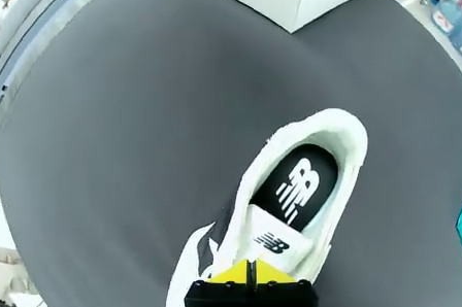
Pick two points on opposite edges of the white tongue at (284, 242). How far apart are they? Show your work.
Real size ≈ 5.1 cm
Endpoints: (243, 231), (310, 250)
Apparent size = √((310 - 243)² + (250 - 231)²) = 70 px
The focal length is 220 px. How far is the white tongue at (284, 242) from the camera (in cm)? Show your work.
Depth = focal length × real size / apparent size = 220 × 5.1 / 70 = 16.0 cm
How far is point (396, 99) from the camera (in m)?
0.25
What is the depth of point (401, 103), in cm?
25.0
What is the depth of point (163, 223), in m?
0.24
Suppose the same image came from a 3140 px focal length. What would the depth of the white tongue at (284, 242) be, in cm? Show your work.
Depth = focal length × real size / apparent size = 3140 × 5.1 / 70 = 228.8 cm
